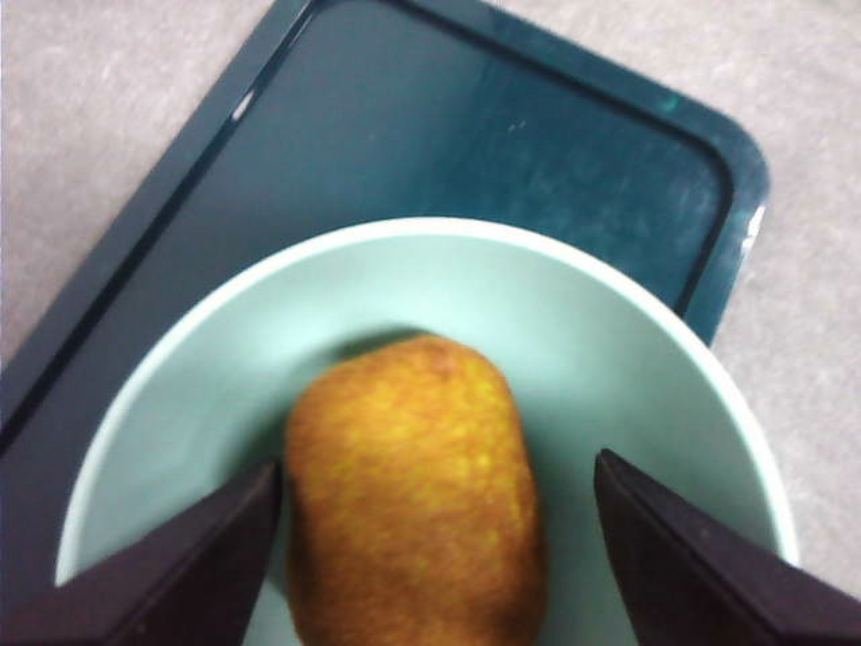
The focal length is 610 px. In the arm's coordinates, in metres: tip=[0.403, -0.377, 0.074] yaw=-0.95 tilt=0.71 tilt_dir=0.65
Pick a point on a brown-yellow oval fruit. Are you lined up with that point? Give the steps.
Brown-yellow oval fruit: pixel (419, 499)
Spot straight below the gripper: (445, 470)
Offset right in the picture ≈ -0.005 m
Offset up in the picture ≈ -0.007 m
Picture right, in the arm's axes = (cos(yaw), sin(yaw)) = (cos(-0.95), sin(-0.95)) = (0.582, -0.813)
Picture up, in the arm's axes = (-sin(yaw), cos(yaw)) = (0.813, 0.582)
Move = offset right * picture right + offset up * picture up = -0.005 * (0.582, -0.813) + (-0.007) * (0.813, 0.582) = (-0.009, 0.000) m
Goal = tip + move = (0.403, -0.377) + (-0.009, 0.000) = (0.394, -0.377) m
Distance to move = sqrt((-0.009)^2 + 0.000^2) = 0.009 m
Lined up (within 0.02 m)? 0.009 < 0.02, so yes
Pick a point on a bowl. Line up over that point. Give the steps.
Bowl: pixel (538, 269)
Spot straight below the gripper: (445, 470)
Offset right in the picture ≈ 0.019 m
Offset up in the picture ≈ 0.039 m
Picture right, in the arm's axes = (cos(yaw), sin(yaw)) = (cos(-0.95), sin(-0.95)) = (0.582, -0.813)
Picture up, in the arm's axes = (-sin(yaw), cos(yaw)) = (0.813, 0.582)
Move = offset right * picture right + offset up * picture up = 0.019 * (0.582, -0.813) + 0.039 * (0.813, 0.582) = (0.043, 0.007) m
Goal = tip + move = (0.403, -0.377) + (0.043, 0.007) = (0.446, -0.370) m
Distance to move = sqrt(0.043^2 + 0.007^2) = 0.044 m
Lined up already (within 0.02 m)? 0.044 >= 0.02, so no
